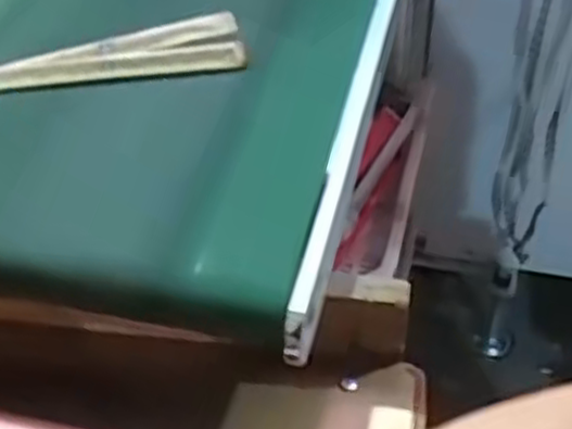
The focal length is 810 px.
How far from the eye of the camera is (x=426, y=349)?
1179 millimetres

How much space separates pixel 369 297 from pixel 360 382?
0.072 metres

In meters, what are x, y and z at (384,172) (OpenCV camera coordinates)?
(0.104, -0.045, 0.858)

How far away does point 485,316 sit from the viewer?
47.86 inches

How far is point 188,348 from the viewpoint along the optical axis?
0.630 metres

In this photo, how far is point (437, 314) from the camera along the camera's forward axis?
4.024 feet

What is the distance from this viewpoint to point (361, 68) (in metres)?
0.693

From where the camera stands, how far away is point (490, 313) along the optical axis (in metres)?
1.210

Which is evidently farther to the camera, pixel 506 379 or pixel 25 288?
pixel 506 379

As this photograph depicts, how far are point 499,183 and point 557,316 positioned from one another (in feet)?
0.758

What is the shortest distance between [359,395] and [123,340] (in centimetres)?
19.0

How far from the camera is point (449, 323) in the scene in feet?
4.005

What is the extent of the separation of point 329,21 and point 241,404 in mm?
357

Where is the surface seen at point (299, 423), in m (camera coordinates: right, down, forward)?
(0.009, 0.152, 0.591)

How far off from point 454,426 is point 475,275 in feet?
2.826

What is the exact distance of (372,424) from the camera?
1.893 feet

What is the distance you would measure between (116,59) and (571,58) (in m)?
0.525

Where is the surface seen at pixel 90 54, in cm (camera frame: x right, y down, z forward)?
(-16.6, -13.6, 68.3)

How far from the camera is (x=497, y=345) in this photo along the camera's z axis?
1175 millimetres
